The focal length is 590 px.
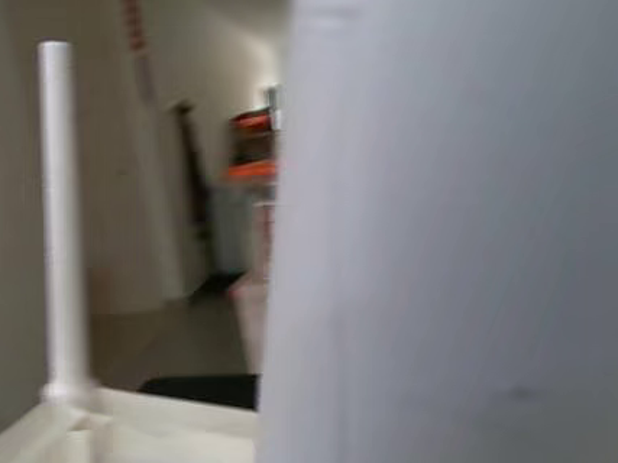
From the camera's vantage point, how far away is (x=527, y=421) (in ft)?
0.28

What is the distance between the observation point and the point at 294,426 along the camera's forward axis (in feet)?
0.33

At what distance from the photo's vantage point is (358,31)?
4.69 inches

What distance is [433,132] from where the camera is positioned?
0.08m

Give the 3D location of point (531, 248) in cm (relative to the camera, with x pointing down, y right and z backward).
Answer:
(0.2, 3.0, -7.9)

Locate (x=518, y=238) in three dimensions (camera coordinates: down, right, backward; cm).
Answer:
(0.1, 2.8, -7.9)

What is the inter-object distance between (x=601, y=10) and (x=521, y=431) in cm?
5.8

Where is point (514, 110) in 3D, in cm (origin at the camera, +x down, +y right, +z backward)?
(-1.5, 2.6, -7.6)

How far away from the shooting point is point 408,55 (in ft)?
0.26

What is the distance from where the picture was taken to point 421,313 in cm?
8.4

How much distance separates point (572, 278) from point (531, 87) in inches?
1.03

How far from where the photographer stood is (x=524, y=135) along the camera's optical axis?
0.08m

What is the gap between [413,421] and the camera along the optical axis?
0.09 metres

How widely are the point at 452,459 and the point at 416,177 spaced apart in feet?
0.14

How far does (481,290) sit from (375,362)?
1.9cm

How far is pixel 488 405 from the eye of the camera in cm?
8.5

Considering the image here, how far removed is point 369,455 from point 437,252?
0.04m
